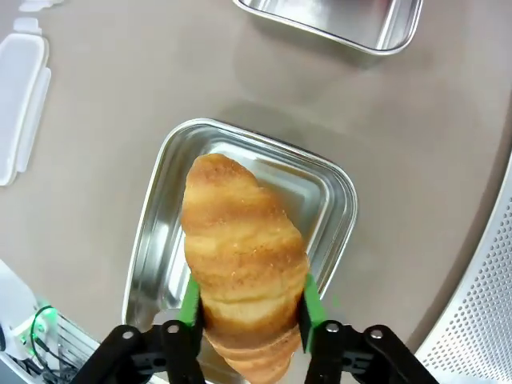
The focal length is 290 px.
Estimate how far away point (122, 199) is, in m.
0.244
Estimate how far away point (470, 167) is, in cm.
19.5
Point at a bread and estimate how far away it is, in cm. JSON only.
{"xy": [239, 257], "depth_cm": 11.2}
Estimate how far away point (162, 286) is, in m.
0.238
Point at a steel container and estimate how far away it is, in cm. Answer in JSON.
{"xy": [331, 200], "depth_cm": 21.3}
